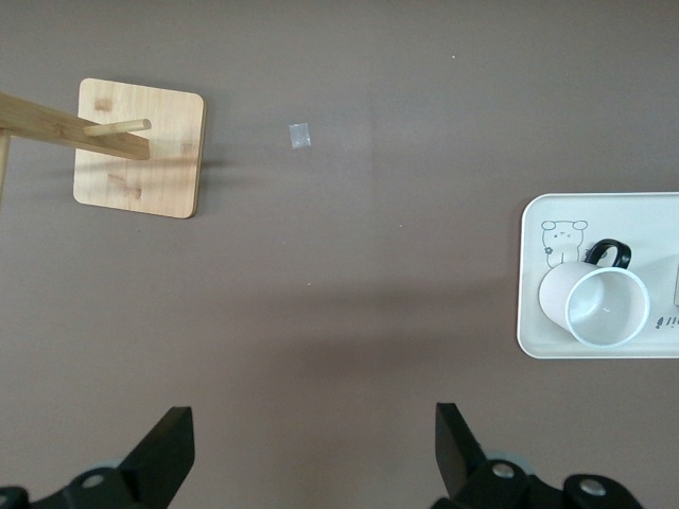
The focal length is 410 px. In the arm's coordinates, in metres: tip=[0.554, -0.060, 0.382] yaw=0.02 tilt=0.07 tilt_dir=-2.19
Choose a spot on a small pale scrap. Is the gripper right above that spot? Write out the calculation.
Small pale scrap: at (300, 138)
Spot straight below the gripper: (347, 263)
Gap right in the image ≈ -0.058 m
Gap up in the image ≈ 0.164 m
Image right, in the arm's axes = (cos(yaw), sin(yaw)) = (cos(0.02), sin(0.02)) = (1.000, 0.020)
Image up, in the arm's axes = (-sin(yaw), cos(yaw)) = (-0.020, 1.000)
Move = gap right × image right + gap up × image up = -0.058 × (1.000, 0.020) + 0.164 × (-0.020, 1.000) = (-0.061, 0.163) m
Target = tip + move = (0.554, -0.060) + (-0.061, 0.163) = (0.493, 0.103) m
Distance to move = √((-0.061)² + 0.163²) = 0.174 m
Lined up (within 0.02 m)? 0.174 ≥ 0.02, so no
